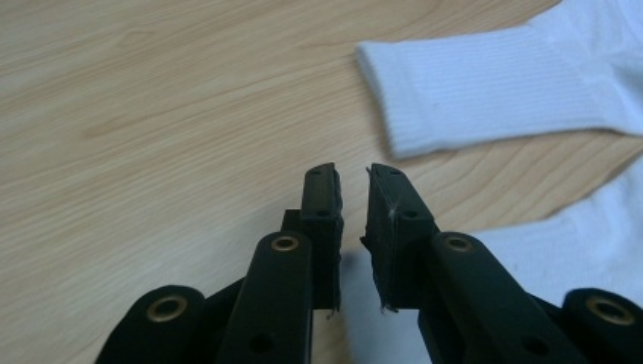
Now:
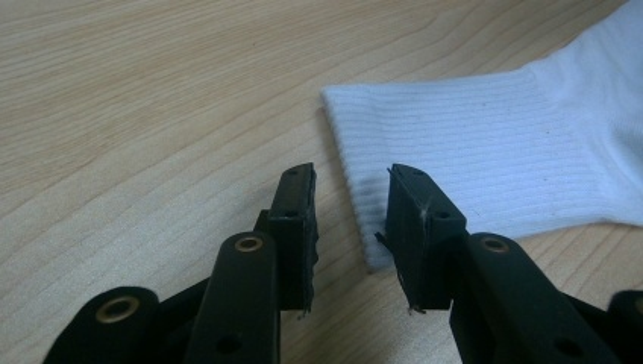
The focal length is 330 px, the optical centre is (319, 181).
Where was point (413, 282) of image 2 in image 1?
on the gripper
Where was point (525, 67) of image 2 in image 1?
[563, 211]
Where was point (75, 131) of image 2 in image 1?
[83, 300]
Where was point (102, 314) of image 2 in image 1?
on the gripper
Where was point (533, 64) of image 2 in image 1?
[571, 207]
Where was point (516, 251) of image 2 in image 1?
on the gripper
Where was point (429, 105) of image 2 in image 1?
hidden
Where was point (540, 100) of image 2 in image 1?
[583, 257]
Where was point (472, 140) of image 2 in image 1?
hidden
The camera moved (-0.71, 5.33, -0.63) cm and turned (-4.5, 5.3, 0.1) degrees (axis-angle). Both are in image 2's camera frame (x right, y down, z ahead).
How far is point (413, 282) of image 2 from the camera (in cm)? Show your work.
Match in image 1: it moves with the camera, so can't triangulate
Estimated depth ≈ 7.7 cm
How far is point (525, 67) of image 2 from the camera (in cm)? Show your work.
Match in image 1: (563, 211)
Lens distortion: small
Corrected for the turn = (563, 211) rotated by (4.5, -5.3, -0.1) degrees = (518, 184)
Parallax in y = 184 − 67 = 117 px
Pixels from centre = 184 − 181 = 3 px
Depth = (focal length × move down − pixels from centre × move ahead) ÷ parallax = (330 × 5.33 − 3 × (-0.63)) ÷ 117 = (1758.9 − (-1.89)) ÷ 117 = 1760.79 ÷ 117 = 15.0 cm
